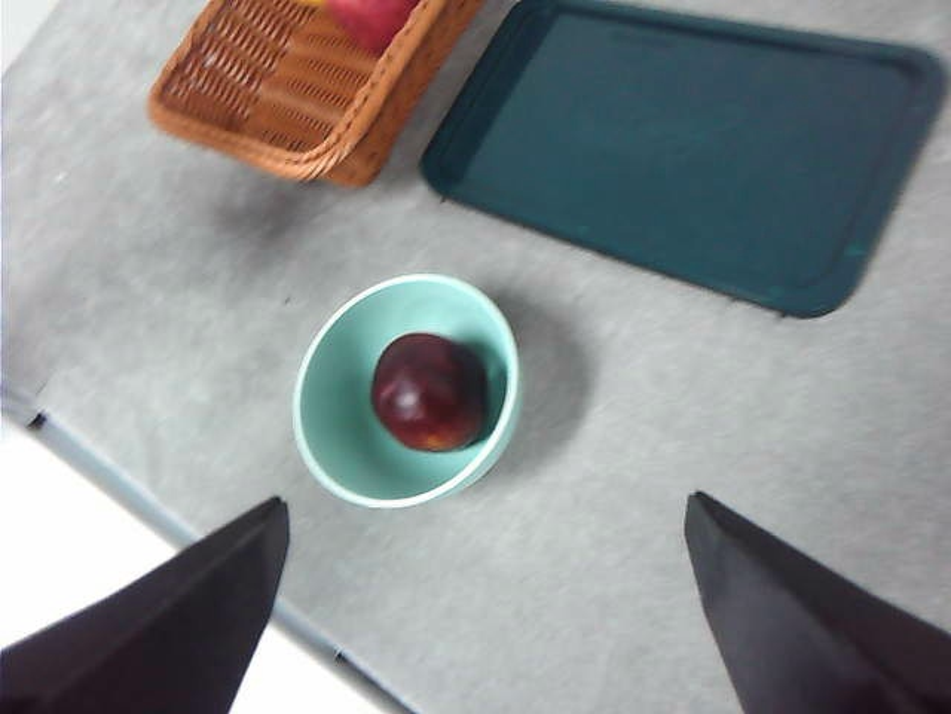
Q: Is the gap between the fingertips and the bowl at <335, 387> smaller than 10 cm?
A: no
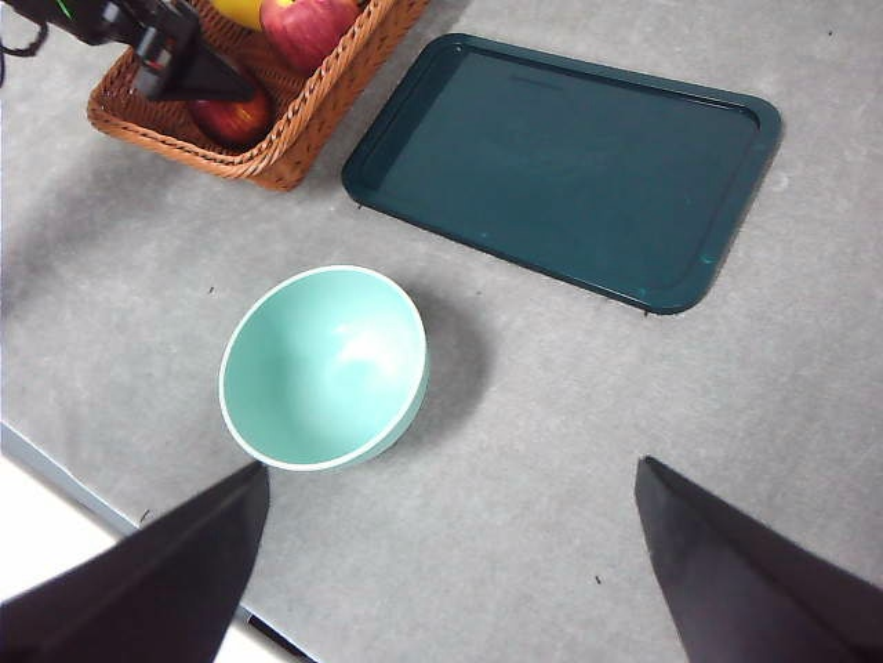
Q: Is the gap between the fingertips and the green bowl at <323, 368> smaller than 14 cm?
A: no
